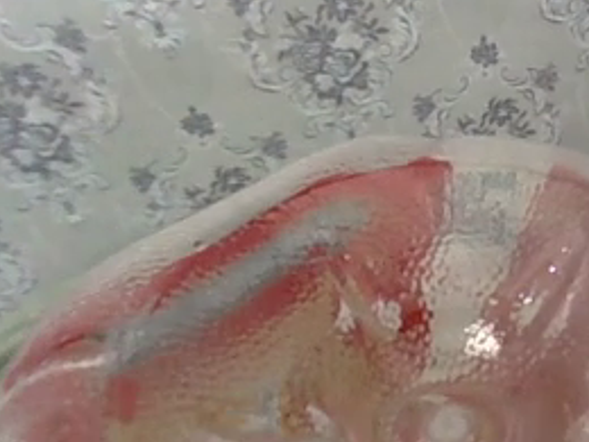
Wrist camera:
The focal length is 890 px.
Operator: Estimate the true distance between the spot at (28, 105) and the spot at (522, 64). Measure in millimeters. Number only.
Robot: 189
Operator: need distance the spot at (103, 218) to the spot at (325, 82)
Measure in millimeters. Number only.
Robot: 107
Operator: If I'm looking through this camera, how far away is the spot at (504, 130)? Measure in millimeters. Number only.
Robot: 375
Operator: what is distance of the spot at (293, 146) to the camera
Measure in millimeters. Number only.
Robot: 367
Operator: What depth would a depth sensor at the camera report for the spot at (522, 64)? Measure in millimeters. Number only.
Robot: 356
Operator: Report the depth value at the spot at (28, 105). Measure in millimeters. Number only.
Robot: 342
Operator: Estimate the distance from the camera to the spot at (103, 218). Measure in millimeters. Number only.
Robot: 377
